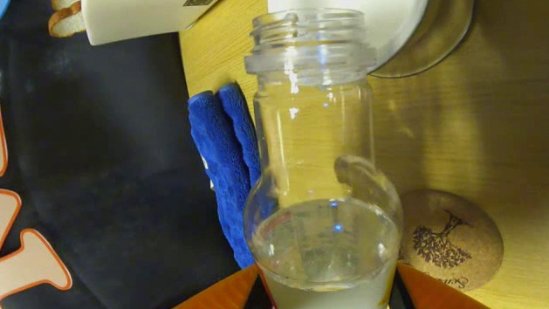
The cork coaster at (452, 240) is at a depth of 5.4 in.
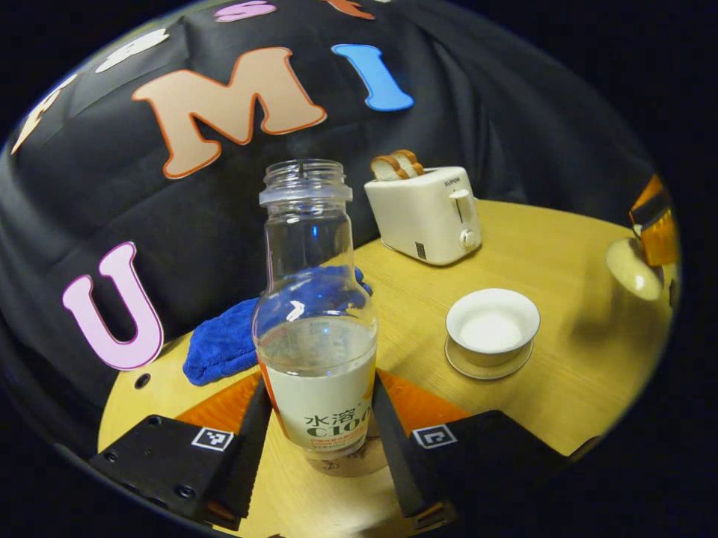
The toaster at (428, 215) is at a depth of 13.1 in.
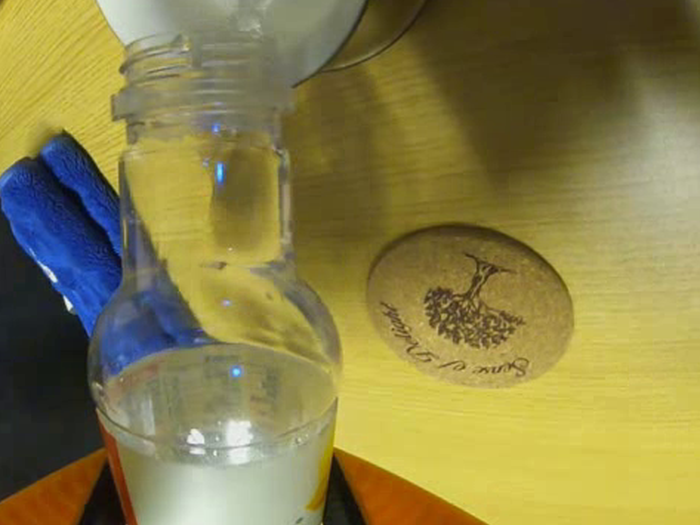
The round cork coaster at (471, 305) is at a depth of 7.7 in.
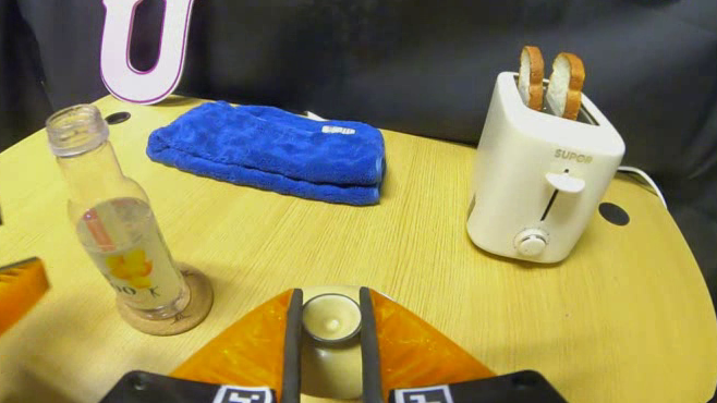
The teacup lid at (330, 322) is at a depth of 5.4 in.
